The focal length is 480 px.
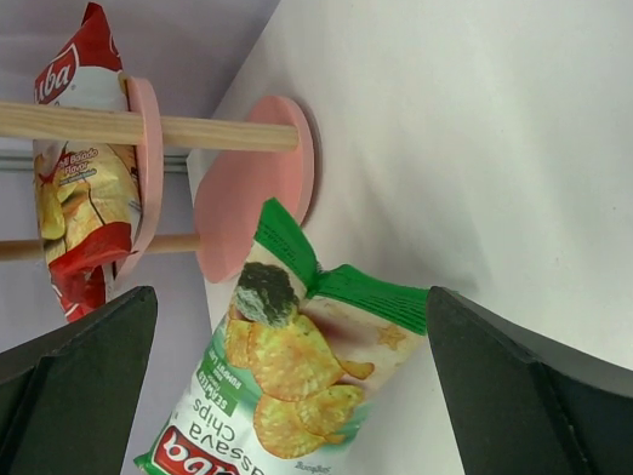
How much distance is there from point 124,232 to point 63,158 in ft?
0.341

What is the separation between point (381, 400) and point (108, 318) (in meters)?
0.391

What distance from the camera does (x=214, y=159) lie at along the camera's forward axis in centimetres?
81.0

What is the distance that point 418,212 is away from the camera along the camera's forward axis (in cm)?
40.8

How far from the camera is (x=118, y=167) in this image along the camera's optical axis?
43.7cm

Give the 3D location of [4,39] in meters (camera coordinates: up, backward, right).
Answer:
(0.244, -0.561, -0.385)

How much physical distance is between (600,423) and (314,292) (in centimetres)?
27.0

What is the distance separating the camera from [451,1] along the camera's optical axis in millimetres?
368

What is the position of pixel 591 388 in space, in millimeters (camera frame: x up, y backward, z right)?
(-23, -73, 41)

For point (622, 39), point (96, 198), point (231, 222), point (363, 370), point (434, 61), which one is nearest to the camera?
point (622, 39)

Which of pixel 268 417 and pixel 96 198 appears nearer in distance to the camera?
pixel 268 417

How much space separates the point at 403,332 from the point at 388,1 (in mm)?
294

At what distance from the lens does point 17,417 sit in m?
0.074

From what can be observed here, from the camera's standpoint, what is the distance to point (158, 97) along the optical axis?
74.8 centimetres

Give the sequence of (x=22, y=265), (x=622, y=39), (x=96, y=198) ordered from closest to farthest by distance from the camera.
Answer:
(x=622, y=39) → (x=96, y=198) → (x=22, y=265)

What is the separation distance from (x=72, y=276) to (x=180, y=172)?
523mm

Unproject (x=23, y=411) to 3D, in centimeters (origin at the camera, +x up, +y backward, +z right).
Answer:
(-2.9, -7.5, -4.8)

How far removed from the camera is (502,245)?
0.339 m

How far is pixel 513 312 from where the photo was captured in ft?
1.097

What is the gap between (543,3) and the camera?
306 millimetres

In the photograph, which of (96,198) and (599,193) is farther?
(96,198)

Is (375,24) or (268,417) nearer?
(268,417)

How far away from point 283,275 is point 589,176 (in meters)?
0.203
